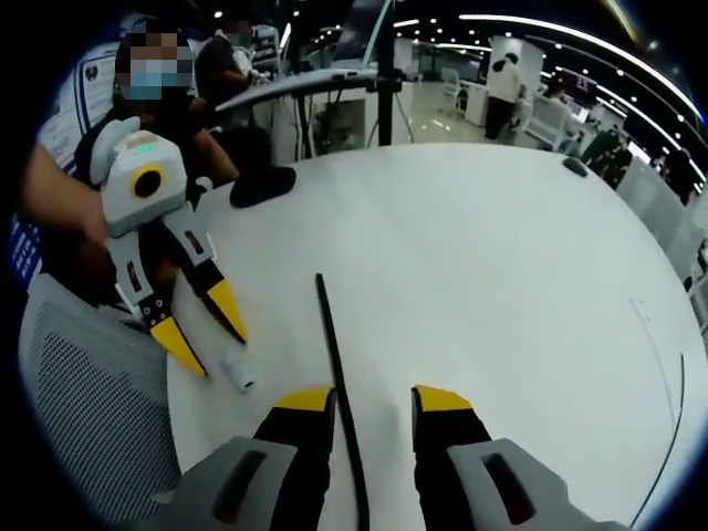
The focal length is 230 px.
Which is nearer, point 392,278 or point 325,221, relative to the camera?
point 392,278

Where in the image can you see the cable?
(328, 332)

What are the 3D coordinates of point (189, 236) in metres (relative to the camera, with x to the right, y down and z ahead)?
(-0.146, -0.033, 0.154)

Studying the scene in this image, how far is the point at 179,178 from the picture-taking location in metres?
0.130

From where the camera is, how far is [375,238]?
0.240m

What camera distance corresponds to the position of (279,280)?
0.208 metres

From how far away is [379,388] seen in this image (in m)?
0.150

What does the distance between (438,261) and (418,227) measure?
51 millimetres

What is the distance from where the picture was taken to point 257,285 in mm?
205

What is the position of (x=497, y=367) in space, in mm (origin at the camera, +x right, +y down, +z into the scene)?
(105, 73, 154)

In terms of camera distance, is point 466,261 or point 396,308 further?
point 466,261

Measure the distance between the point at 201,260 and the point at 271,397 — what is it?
0.118m

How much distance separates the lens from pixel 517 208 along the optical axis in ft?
0.930

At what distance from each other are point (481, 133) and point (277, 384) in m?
4.019

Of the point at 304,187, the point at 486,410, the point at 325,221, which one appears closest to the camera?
the point at 486,410

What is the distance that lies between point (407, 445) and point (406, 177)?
324 mm

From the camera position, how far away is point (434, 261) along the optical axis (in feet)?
0.724

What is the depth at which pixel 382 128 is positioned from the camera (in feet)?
1.641
